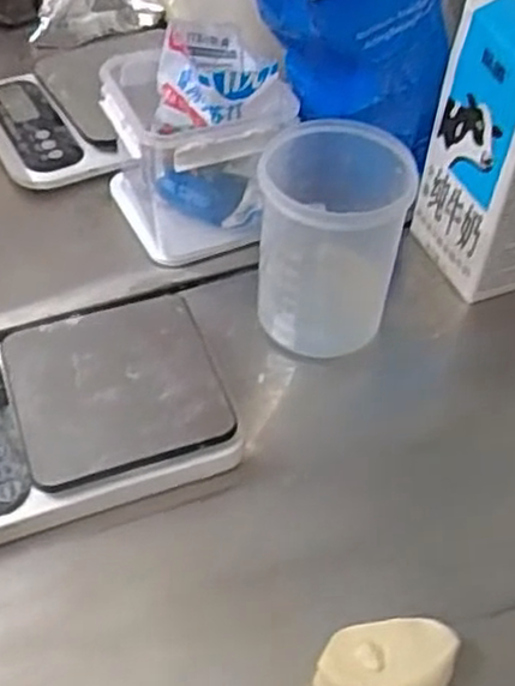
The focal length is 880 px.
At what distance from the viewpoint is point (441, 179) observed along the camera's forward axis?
2.064 ft

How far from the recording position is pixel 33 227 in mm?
690

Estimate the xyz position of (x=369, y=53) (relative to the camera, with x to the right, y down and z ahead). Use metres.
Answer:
(0.074, -0.193, 0.574)

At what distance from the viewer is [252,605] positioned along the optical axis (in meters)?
0.502

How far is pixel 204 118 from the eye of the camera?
0.601m

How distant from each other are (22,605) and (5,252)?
281mm

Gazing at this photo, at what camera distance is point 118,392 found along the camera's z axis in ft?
1.789

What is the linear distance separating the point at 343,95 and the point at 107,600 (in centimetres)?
37.2

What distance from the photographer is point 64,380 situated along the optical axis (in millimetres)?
549

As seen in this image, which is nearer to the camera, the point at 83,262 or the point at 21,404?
the point at 21,404

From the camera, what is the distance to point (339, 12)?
0.556m

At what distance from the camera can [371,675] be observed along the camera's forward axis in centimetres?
45.2

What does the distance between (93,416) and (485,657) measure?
26.2 centimetres

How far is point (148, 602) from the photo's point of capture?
1.624ft

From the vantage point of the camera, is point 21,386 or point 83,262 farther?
point 83,262

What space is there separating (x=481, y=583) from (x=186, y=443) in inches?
7.51

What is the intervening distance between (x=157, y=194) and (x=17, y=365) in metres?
0.181

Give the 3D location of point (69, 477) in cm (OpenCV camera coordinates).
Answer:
(-10.7, 7.6, 50.7)

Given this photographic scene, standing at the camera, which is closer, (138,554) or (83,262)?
(138,554)

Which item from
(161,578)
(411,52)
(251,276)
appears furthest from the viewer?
(251,276)

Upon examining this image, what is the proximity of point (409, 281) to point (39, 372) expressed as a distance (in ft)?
0.953

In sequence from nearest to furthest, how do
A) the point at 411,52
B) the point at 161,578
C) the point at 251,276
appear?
the point at 161,578 → the point at 411,52 → the point at 251,276

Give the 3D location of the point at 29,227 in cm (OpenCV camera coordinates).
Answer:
(-17.8, -9.1, 68.9)
